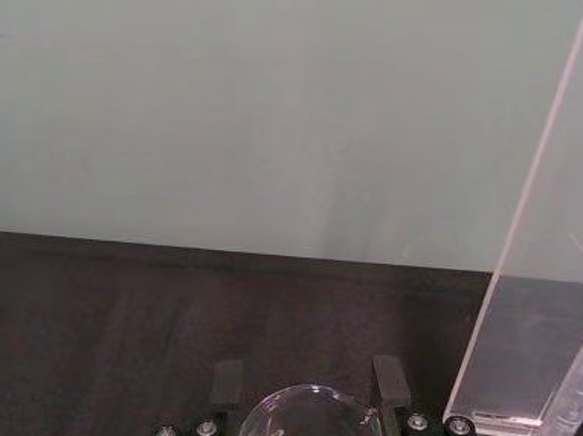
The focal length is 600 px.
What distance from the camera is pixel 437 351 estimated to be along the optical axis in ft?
0.88

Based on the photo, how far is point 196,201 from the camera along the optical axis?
2.159 feet

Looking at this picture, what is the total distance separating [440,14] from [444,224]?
0.806 feet

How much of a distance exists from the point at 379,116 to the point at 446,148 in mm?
74

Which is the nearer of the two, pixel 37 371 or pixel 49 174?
pixel 37 371

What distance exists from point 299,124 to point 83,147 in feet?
0.75

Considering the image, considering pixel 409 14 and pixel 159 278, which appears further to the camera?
pixel 409 14

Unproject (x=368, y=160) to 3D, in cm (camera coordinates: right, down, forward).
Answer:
(7.6, -5.7, 59.4)

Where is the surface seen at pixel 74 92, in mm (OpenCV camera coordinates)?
(-210, -122, 568)

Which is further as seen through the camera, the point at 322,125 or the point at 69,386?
the point at 322,125

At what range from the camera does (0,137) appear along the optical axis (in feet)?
2.02

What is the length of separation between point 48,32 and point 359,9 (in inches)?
10.94

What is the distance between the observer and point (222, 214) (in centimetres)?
66.8

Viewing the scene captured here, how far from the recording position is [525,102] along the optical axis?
1.729 feet

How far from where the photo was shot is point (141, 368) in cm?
25.5

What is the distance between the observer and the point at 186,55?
53.0 centimetres

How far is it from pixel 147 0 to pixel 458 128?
30.1 centimetres

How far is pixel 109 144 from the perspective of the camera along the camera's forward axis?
0.61 metres

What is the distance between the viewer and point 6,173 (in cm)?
64.9

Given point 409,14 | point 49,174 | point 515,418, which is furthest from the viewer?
point 49,174

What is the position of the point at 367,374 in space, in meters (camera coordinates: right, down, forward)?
(0.032, 0.065, 0.258)

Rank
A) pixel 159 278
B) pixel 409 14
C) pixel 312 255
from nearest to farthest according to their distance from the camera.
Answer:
pixel 159 278 < pixel 409 14 < pixel 312 255

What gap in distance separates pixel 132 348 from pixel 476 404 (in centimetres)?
14.3
